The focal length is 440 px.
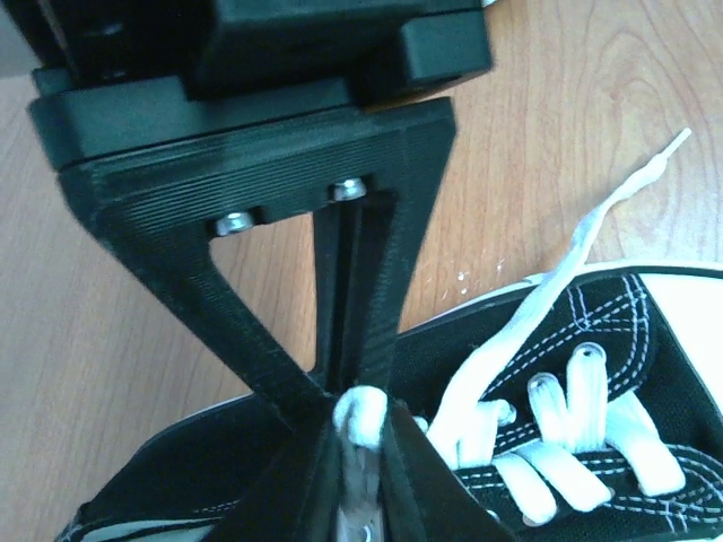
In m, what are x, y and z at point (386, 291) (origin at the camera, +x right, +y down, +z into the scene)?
(0.006, 0.004, 0.095)

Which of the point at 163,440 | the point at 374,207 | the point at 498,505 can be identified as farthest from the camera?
the point at 163,440

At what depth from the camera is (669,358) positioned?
12.8 centimetres

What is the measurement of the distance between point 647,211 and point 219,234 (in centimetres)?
18.3

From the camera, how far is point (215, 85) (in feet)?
0.198

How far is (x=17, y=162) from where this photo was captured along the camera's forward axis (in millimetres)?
274

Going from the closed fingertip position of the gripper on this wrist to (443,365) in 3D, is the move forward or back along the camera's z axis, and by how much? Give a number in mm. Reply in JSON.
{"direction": "forward", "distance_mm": 57}

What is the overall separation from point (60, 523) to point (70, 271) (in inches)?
4.84

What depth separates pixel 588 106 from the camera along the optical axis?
0.669 ft

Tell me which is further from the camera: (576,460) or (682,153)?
(682,153)

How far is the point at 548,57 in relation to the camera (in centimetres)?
21.7

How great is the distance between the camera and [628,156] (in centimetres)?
19.3

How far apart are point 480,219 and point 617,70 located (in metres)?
0.099

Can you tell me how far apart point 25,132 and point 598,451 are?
0.352 m

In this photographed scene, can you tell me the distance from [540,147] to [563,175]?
0.058ft

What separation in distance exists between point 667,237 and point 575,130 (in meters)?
0.062

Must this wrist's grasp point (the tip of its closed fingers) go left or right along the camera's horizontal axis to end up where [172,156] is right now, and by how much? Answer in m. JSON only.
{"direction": "left", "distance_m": 0.027}

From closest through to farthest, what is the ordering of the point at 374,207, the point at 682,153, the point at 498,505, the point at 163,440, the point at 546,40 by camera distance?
1. the point at 374,207
2. the point at 498,505
3. the point at 163,440
4. the point at 682,153
5. the point at 546,40

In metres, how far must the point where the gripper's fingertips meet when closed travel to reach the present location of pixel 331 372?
0.020

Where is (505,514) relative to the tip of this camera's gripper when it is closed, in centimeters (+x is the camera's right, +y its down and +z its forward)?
(3.9, 3.0, 2.2)

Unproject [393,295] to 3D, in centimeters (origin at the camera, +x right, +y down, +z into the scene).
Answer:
(0.8, 0.5, 9.6)

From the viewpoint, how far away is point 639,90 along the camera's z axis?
0.201 meters

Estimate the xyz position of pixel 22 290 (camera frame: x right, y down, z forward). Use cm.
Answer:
(-18.5, 1.0, 24.1)

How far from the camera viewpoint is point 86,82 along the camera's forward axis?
61 millimetres

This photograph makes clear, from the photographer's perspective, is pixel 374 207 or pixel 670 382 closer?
pixel 374 207

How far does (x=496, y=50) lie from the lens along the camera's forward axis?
0.224 meters

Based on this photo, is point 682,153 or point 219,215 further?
point 682,153
